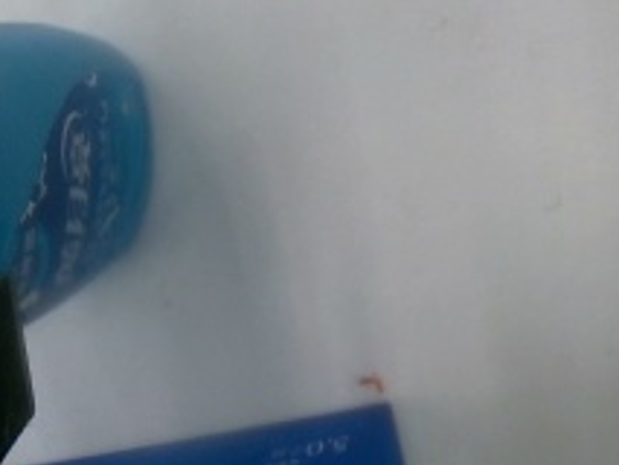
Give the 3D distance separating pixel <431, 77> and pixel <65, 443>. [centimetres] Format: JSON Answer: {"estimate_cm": 22.1}
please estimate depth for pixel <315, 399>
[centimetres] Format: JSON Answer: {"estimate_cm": 26.8}
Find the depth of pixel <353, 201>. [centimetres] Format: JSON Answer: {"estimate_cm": 25.2}
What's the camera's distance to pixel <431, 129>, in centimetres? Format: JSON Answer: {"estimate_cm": 24.6}
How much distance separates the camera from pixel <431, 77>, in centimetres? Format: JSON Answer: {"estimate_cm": 24.3}
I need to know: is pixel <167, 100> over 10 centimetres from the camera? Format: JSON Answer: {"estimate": true}
